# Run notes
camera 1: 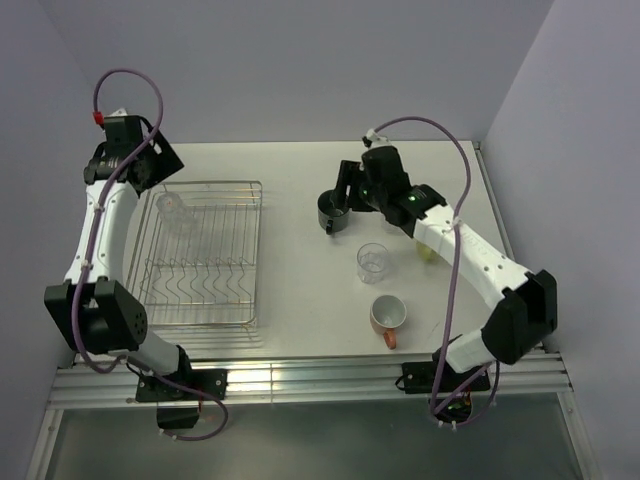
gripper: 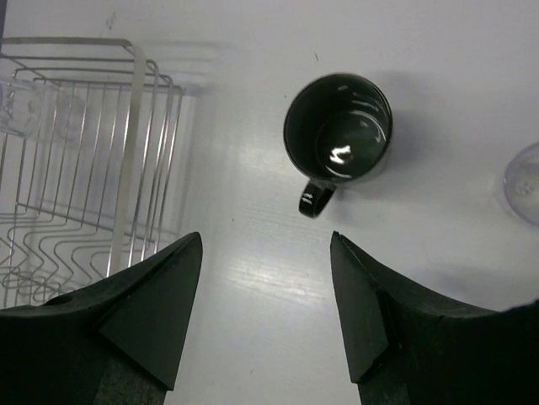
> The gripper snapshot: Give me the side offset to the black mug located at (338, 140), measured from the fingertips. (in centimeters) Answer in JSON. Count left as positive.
{"left_cm": -7.1}
